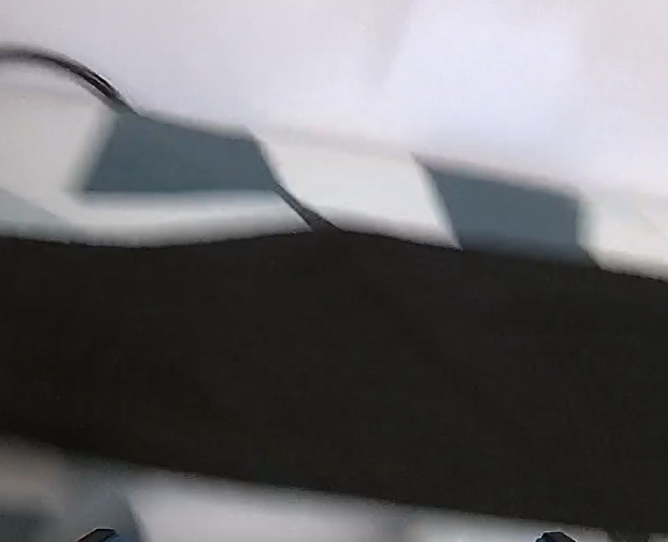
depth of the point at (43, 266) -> 0.25 m
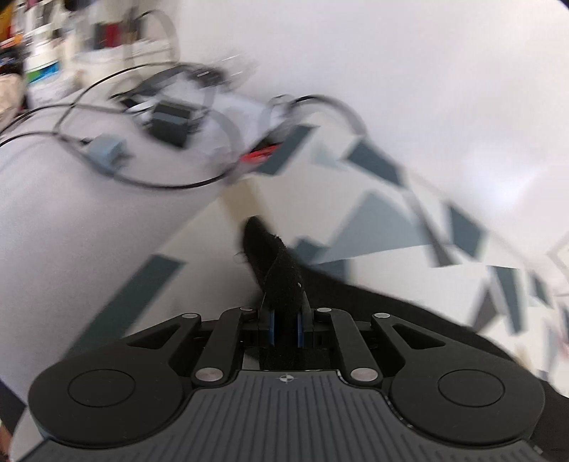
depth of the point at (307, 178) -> 0.33 m
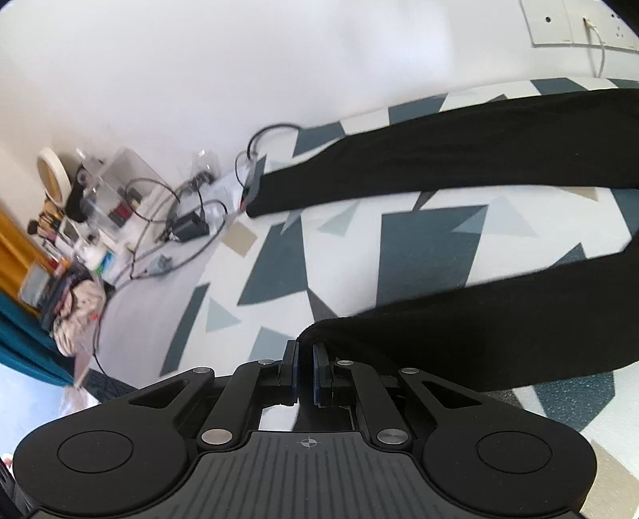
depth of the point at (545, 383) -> 0.14 m
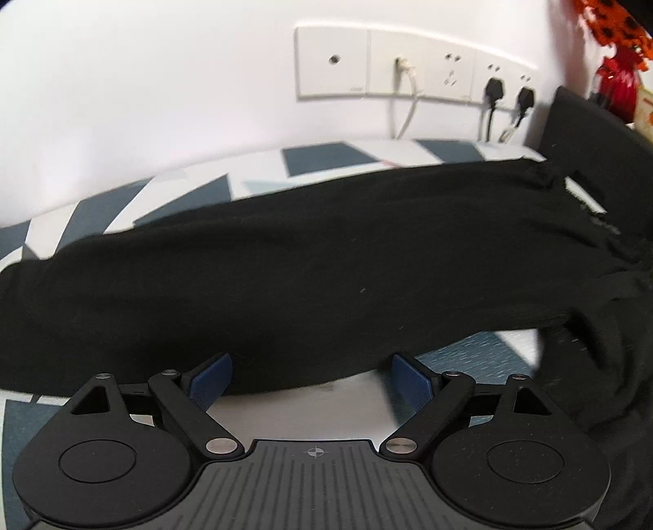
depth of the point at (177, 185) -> 0.26 m
